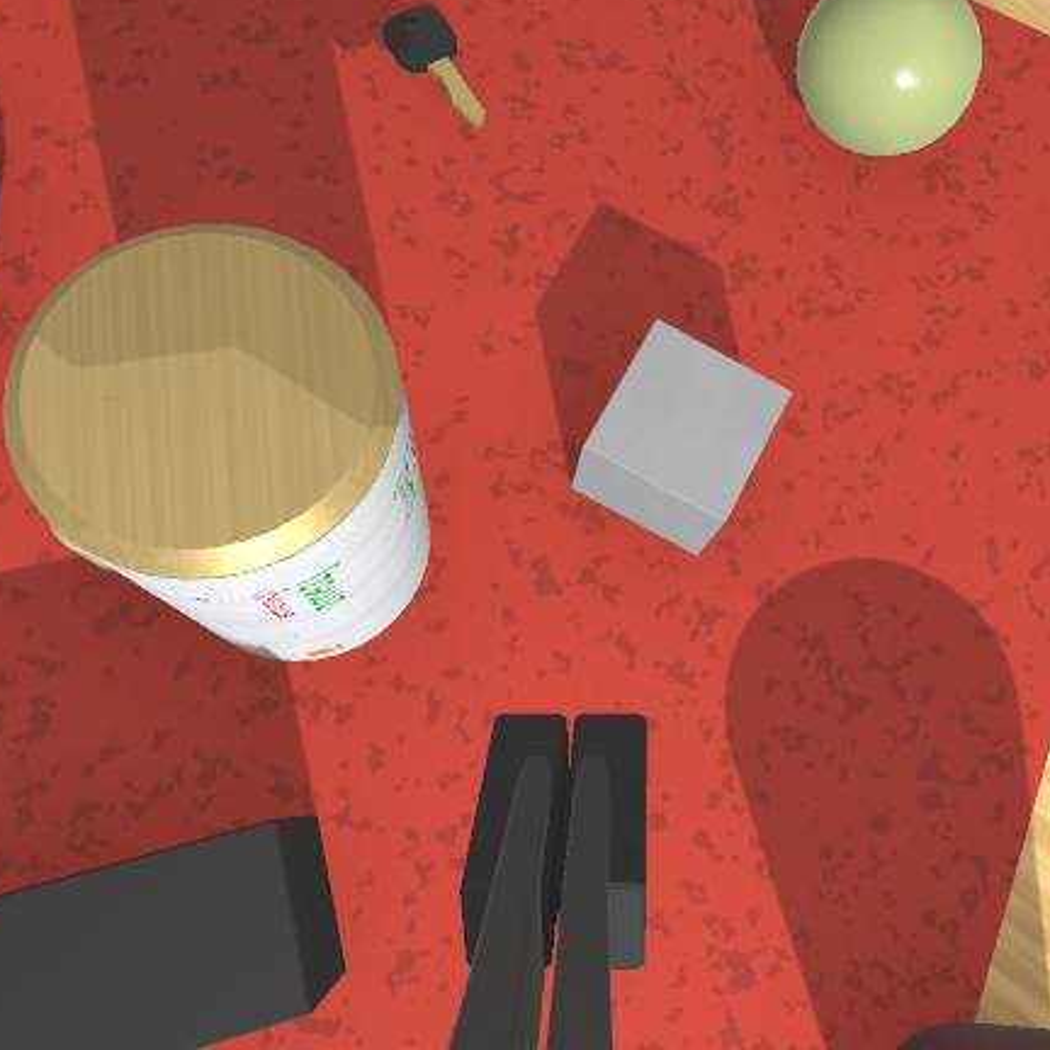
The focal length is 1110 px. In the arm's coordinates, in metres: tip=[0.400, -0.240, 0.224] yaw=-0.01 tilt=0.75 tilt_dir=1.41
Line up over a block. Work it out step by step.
Block: pixel (127, 951)
Going straight down, the gripper lands at: (527, 777)
Error right in the image ≈ -0.079 m
Error up in the image ≈ -0.034 m
Image right, in the arm's axes = (cos(yaw), sin(yaw)) = (cos(-0.01), sin(-0.01)) = (1.000, -0.010)
Image up, in the arm's axes = (-sin(yaw), cos(yaw)) = (0.010, 1.000)
Move = error right × image right + error up × image up = -0.079 × (1.000, -0.010) + (-0.034) × (0.010, 1.000) = (-0.079, -0.033) m
Target = tip + move = (0.400, -0.240) + (-0.079, -0.033) = (0.321, -0.273) m
Length of the move = √((-0.079)² + (-0.033)²) = 0.086 m
Already lined up (within 0.02 m)? 0.086 ≥ 0.02, so no
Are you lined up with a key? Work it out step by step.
Key: pixel (431, 54)
Going straight down, the gripper lands at: (527, 777)
Error right in the image ≈ -0.037 m
Error up in the image ≈ 0.221 m
Image right, in the arm's axes = (cos(yaw), sin(yaw)) = (cos(-0.01), sin(-0.01)) = (1.000, -0.010)
Image up, in the arm's axes = (-sin(yaw), cos(yaw)) = (0.010, 1.000)
Move = error right × image right + error up × image up = -0.037 × (1.000, -0.010) + 0.221 × (0.010, 1.000) = (-0.035, 0.221) m
Target = tip + move = (0.400, -0.240) + (-0.035, 0.221) = (0.365, -0.019) m
Length of the move = √((-0.035)² + 0.221²) = 0.224 m
Lined up (within 0.02 m)? 0.224 ≥ 0.02, so no
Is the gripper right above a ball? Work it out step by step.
Ball: pixel (888, 59)
Going straight down, the gripper lands at: (527, 777)
Error right in the image ≈ 0.095 m
Error up in the image ≈ 0.199 m
Image right, in the arm's axes = (cos(yaw), sin(yaw)) = (cos(-0.01), sin(-0.01)) = (1.000, -0.010)
Image up, in the arm's axes = (-sin(yaw), cos(yaw)) = (0.010, 1.000)
Move = error right × image right + error up × image up = 0.095 × (1.000, -0.010) + 0.199 × (0.010, 1.000) = (0.097, 0.198) m
Target = tip + move = (0.400, -0.240) + (0.097, 0.198) = (0.497, -0.042) m
Length of the move = √(0.097² + 0.198²) = 0.220 m
Lined up (within 0.02 m)? 0.220 ≥ 0.02, so no
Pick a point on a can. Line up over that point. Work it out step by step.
Can: pixel (227, 436)
Going straight down, the gripper lands at: (527, 777)
Error right in the image ≈ -0.057 m
Error up in the image ≈ 0.053 m
Image right, in the arm's axes = (cos(yaw), sin(yaw)) = (cos(-0.01), sin(-0.01)) = (1.000, -0.010)
Image up, in the arm's axes = (-sin(yaw), cos(yaw)) = (0.010, 1.000)
Move = error right × image right + error up × image up = -0.057 × (1.000, -0.010) + 0.053 × (0.010, 1.000) = (-0.056, 0.054) m
Target = tip + move = (0.400, -0.240) + (-0.056, 0.054) = (0.344, -0.186) m
Length of the move = √((-0.056)² + 0.054²) = 0.078 m
Already lined up (within 0.02 m)? 0.078 ≥ 0.02, so no
